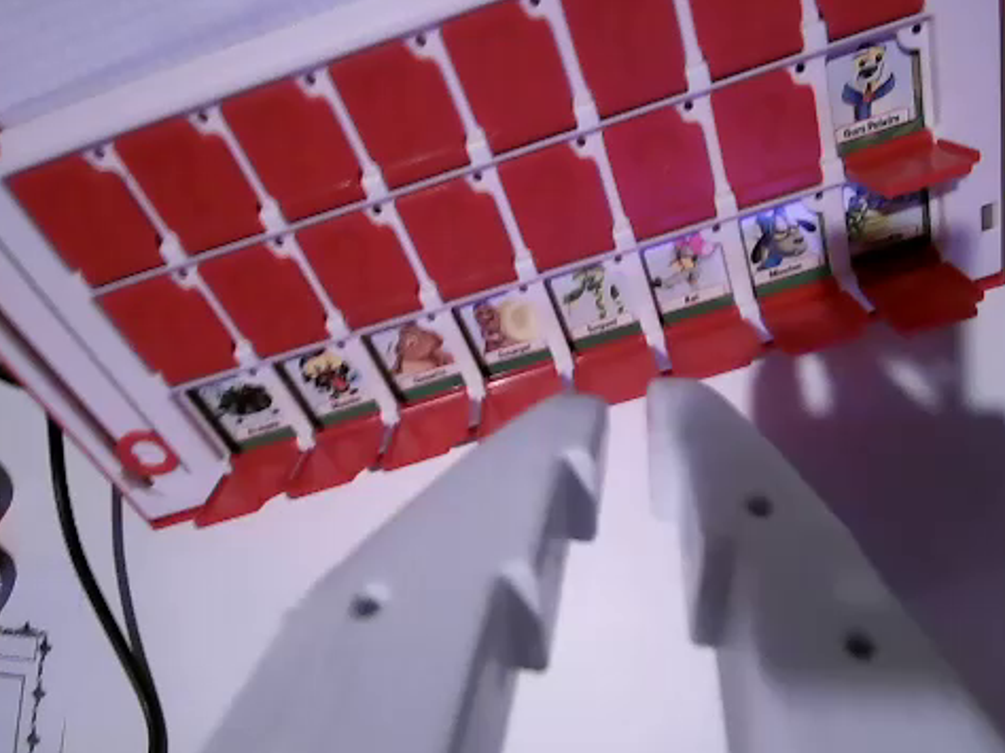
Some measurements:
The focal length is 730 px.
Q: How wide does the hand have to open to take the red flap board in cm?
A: 2.7 centimetres
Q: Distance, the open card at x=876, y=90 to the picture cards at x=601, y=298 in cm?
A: 10.0 centimetres
